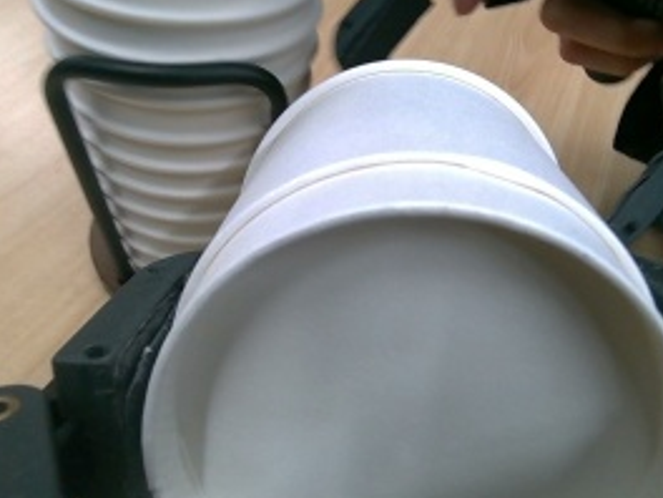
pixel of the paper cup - (415, 368)
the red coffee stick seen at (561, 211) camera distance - Not visible.
